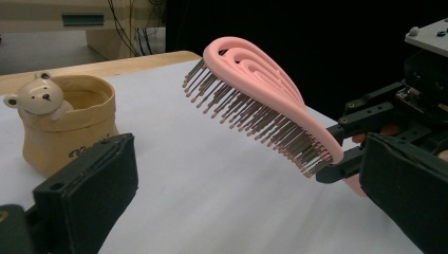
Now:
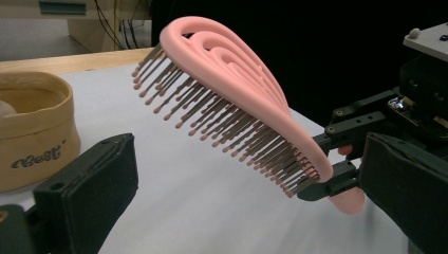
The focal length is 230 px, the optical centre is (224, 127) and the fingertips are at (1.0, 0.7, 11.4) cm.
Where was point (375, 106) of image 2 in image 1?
[384, 97]
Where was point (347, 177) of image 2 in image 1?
[357, 161]
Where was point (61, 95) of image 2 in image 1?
[104, 95]
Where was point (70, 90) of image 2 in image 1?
[112, 90]
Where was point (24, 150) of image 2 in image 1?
[79, 142]
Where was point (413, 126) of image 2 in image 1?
[419, 113]
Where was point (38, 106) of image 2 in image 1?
[86, 105]
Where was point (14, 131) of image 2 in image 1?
[72, 125]
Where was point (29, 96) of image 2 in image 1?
[77, 97]
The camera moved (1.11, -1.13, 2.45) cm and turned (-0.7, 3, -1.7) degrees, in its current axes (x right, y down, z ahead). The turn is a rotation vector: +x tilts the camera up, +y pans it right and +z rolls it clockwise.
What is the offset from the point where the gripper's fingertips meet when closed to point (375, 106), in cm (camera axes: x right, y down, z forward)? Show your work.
Match in image 1: (384, 97)
Lens distortion: small
With the camera's turn undone = (384, 97) rotated by (0.7, -3, 1.7) degrees = (368, 100)
Parallax in x = 368 − 375 = -7 px, too small to triangulate
Depth ≈ 18.8 cm
Right of the camera ≈ 12.5 cm
Down from the camera ≈ -1.7 cm
Offset = (right, down, depth) − fingertips = (12.5, -1.7, 18.8) − (1.0, 0.7, 11.4) = (11.5, -2.4, 7.4) cm
Would the fingertips close on that exact spot? no
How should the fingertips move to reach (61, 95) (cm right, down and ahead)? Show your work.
Match in image 1: (104, 95)
Lens distortion: small
With the camera's turn undone = (104, 95) rotated by (0.7, -3, 1.7) degrees = (89, 87)
Parallax in x = 89 − 61 = 28 px
Pixels from centre = 89 − 224 = -135 px
Depth = (focal length × move right − pixels from centre × move ahead) / parallax = (230 × 1.11 − (-135) × 2.45) / 28 = (255.3 − (-330.75)) / 28 = 586.05 / 28 = 20.9 cm
Right of the camera = (x − centre x) × depth / focal length = (61 − 224) × 20.9 / 230 = -14.8 cm
Down from the camera = (y − centre y) × depth / focal length = (95 − 127) × 20.9 / 230 = -2.9 cm
Offset = (right, down, depth) − fingertips = (-14.8, -2.9, 20.9) − (1.0, 0.7, 11.4) = (-15.8, -3.6, 9.5) cm
Would the fingertips close on that exact spot? no
